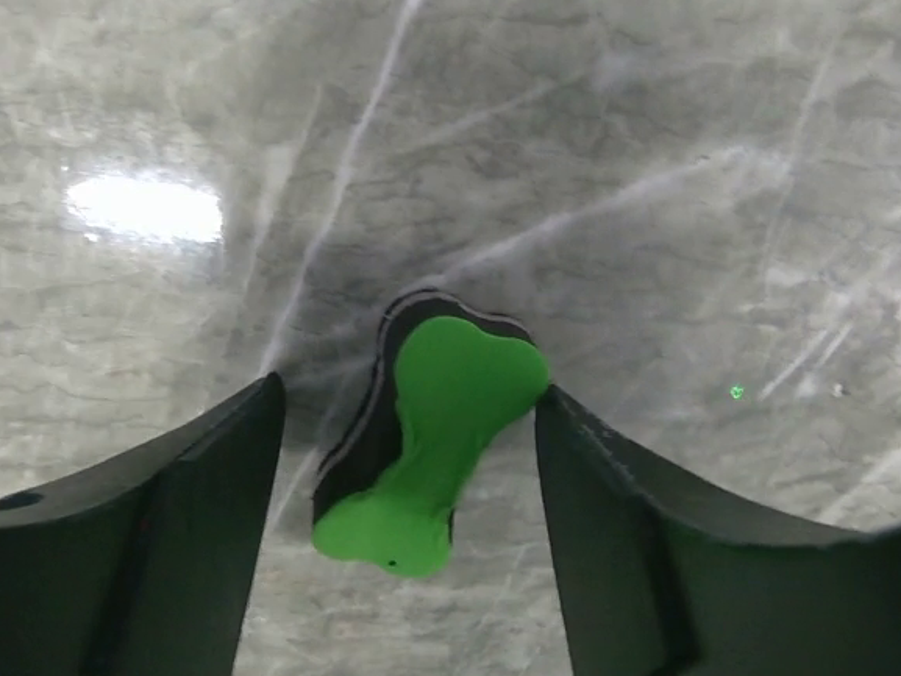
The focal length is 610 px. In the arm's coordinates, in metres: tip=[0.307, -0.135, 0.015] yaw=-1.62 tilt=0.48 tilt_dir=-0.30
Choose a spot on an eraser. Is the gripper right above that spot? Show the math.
Eraser: pixel (428, 414)
Where the gripper would land: (409, 395)
Offset right in the image ≈ 0.003 m
Offset up in the image ≈ 0.003 m
Image right, in the arm's axes = (cos(yaw), sin(yaw)) = (cos(-1.62), sin(-1.62)) = (-0.049, -0.999)
Image up, in the arm's axes = (-sin(yaw), cos(yaw)) = (0.999, -0.049)
Move = offset right · image right + offset up · image up = 0.003 · (-0.049, -0.999) + 0.003 · (0.999, -0.049) = (0.003, -0.003) m
Goal = tip + move = (0.307, -0.135) + (0.003, -0.003) = (0.310, -0.138) m
Length of the move = √(0.003² + (-0.003)²) = 0.004 m
Lined up (within 0.02 m)? 0.004 < 0.02, so yes
